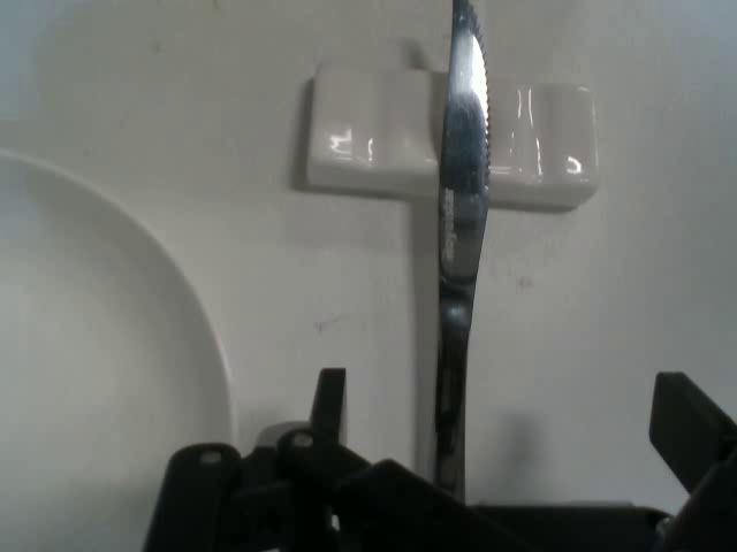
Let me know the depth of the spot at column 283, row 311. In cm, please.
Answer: 24.7 cm
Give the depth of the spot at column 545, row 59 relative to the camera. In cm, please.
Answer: 27.6 cm
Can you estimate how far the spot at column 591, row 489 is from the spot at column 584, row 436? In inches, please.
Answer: 0.7 in
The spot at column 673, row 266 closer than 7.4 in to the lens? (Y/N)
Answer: N
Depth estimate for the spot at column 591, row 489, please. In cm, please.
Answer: 24.6 cm
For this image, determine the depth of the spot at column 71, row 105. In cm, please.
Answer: 25.3 cm
